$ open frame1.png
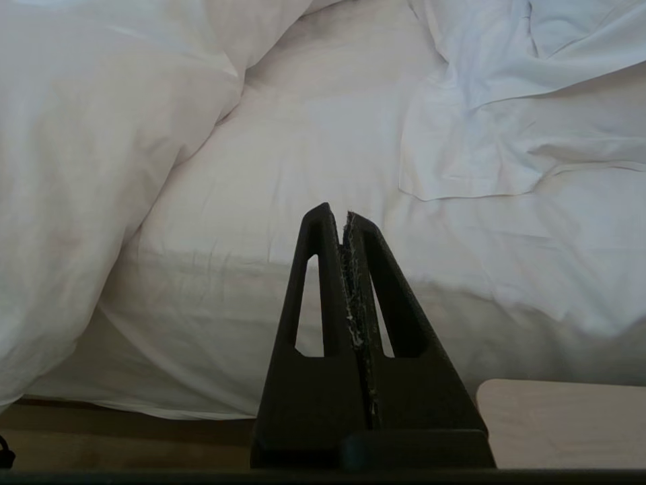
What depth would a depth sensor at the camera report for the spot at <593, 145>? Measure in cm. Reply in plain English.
I'd say 38.1 centimetres.
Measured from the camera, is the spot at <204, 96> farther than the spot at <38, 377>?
yes
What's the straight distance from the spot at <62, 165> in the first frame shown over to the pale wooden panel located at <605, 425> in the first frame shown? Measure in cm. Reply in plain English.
Approximately 43.3 centimetres.
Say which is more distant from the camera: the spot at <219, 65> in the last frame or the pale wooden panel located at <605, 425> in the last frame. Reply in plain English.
The spot at <219, 65> in the last frame is further.
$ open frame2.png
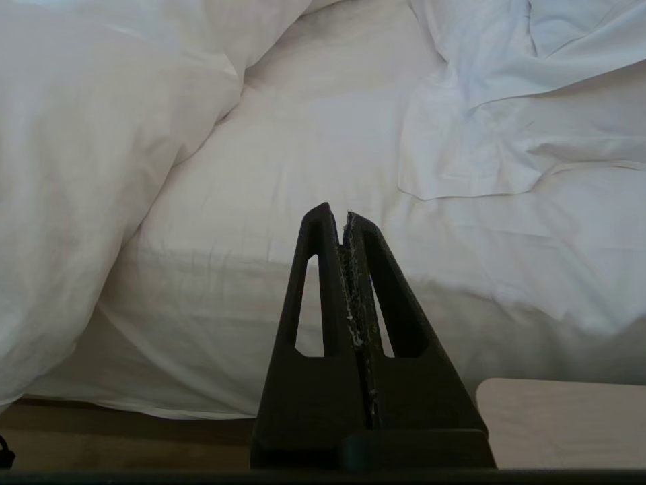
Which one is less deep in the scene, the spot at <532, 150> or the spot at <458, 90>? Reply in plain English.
Pretty sure it's the spot at <532, 150>.
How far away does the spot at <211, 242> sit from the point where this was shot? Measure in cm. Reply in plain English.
Close to 36.0 centimetres.
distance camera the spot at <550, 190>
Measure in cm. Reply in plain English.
Its depth is about 37.9 centimetres.
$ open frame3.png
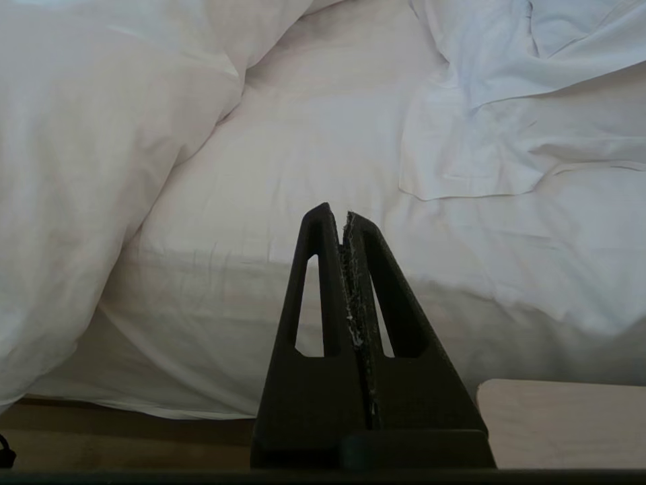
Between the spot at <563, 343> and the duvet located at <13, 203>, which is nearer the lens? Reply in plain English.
The closer one is the duvet located at <13, 203>.
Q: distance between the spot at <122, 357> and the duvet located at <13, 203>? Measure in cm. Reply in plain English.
I get 18.8 centimetres.
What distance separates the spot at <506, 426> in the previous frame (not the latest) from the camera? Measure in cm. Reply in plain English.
Depth: 30.4 centimetres.
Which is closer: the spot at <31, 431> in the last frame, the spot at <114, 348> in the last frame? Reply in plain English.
It's the spot at <114, 348> in the last frame.
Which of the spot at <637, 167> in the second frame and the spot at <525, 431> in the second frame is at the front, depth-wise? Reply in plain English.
I'd say the spot at <525, 431> in the second frame.
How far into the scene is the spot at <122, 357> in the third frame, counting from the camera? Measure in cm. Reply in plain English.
That's 41.2 centimetres.
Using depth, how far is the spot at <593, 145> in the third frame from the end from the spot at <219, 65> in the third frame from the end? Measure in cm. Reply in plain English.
It comes to 36.8 centimetres.
